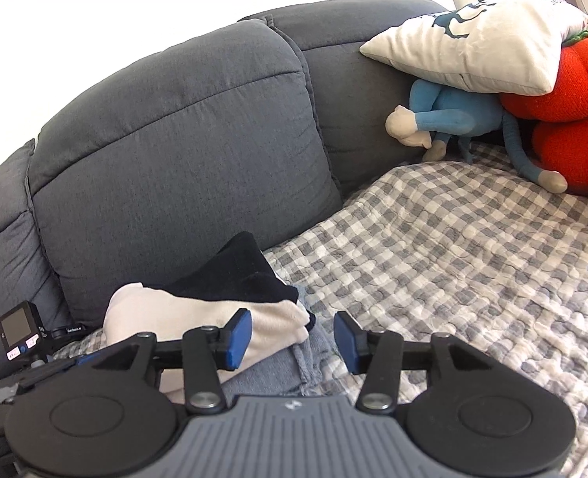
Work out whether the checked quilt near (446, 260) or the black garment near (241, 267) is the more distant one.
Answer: The checked quilt is farther.
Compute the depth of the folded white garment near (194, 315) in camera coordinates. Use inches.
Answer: The depth is 8.3 in.
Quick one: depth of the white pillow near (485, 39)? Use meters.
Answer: About 0.270 m.
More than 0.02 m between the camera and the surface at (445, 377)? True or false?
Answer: True
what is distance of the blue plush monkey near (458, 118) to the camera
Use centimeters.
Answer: It's about 37.7 cm away.
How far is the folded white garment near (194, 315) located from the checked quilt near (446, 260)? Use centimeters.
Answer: My estimate is 26.3 cm.
